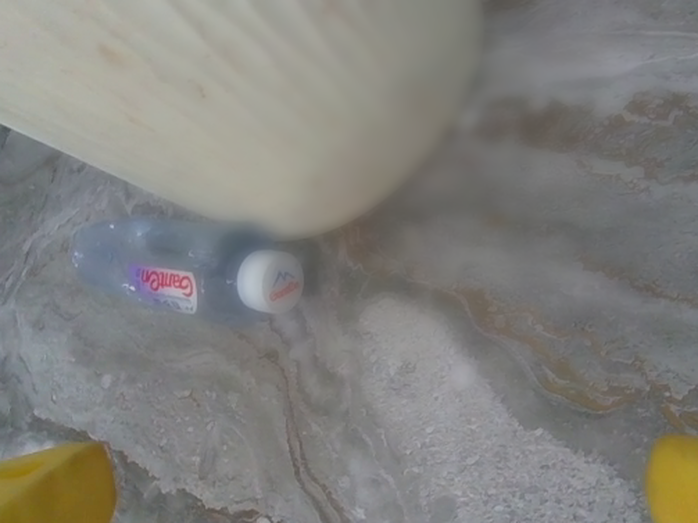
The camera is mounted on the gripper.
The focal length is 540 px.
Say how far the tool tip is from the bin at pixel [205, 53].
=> That's about 157 mm.
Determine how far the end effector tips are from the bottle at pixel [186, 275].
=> I estimate 210 mm.
